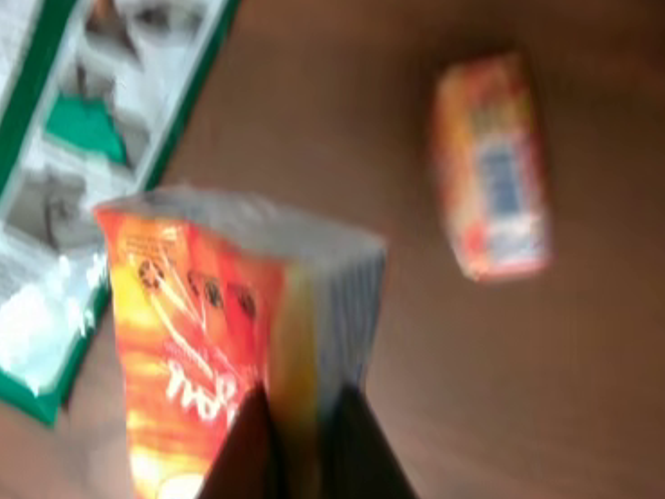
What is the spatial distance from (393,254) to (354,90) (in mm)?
74

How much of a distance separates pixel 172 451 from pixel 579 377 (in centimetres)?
19.2

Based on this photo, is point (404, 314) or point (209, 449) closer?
point (209, 449)

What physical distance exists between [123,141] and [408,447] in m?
0.186

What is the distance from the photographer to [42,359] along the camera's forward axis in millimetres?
264

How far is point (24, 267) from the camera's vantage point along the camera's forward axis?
262 mm

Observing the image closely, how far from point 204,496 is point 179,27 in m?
0.237

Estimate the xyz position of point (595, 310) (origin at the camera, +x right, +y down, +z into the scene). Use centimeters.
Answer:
(11.0, 2.5, 25.3)

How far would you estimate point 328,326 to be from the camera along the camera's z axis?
0.088 metres

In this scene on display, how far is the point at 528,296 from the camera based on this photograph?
0.836 ft

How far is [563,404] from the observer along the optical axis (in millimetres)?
256

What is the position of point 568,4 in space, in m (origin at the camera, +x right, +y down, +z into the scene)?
(0.098, -0.103, 0.246)

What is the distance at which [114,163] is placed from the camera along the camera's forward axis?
0.257 m

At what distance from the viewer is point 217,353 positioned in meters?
0.104

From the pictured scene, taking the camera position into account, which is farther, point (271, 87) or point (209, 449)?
point (271, 87)

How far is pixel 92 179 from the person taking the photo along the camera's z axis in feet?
0.846

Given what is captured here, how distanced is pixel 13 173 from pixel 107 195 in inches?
1.91

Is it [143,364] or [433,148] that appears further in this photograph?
[433,148]

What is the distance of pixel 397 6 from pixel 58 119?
0.529ft

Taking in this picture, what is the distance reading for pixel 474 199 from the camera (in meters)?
0.206

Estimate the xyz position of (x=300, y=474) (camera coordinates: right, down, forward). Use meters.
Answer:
(-0.005, 0.032, 0.085)
